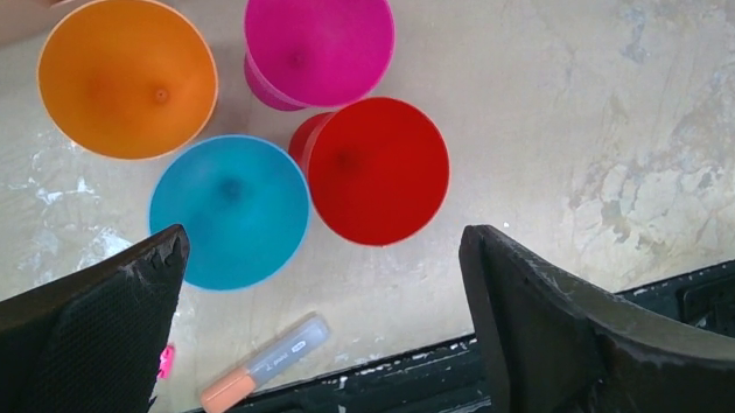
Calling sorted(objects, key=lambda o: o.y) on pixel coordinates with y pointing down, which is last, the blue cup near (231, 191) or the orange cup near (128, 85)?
The blue cup
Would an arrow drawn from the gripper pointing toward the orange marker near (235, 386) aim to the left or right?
Left
